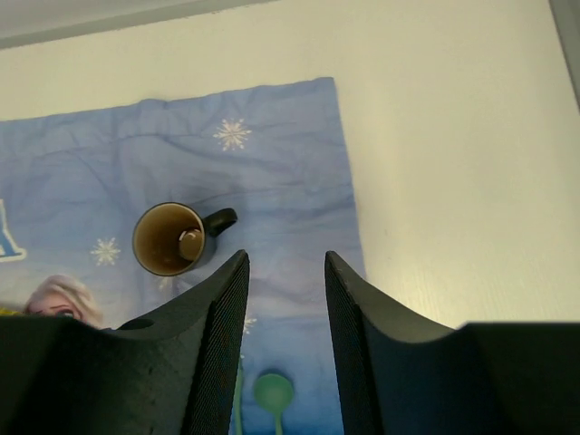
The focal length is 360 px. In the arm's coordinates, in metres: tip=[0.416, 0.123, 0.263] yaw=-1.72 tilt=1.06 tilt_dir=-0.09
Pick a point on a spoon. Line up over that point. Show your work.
Spoon: pixel (273, 389)
Where the gripper would land: (310, 274)
Gap right in the image ~ -0.039 m
Gap up in the image ~ -0.117 m
Image right, in the arm's axes = (cos(yaw), sin(yaw)) = (cos(-1.72), sin(-1.72)) = (-0.149, -0.989)
Image up, in the arm's axes = (-sin(yaw), cos(yaw)) = (0.989, -0.149)
Move = gap right * image right + gap up * image up = -0.039 * (-0.149, -0.989) + (-0.117) * (0.989, -0.149) = (-0.110, 0.056) m
Target = tip + move = (0.416, 0.123) + (-0.110, 0.056) = (0.306, 0.179) m
Length of the move = sqrt((-0.110)**2 + 0.056**2) = 0.123 m
Lined up to begin with (within 0.02 m)? 0.123 >= 0.02, so no
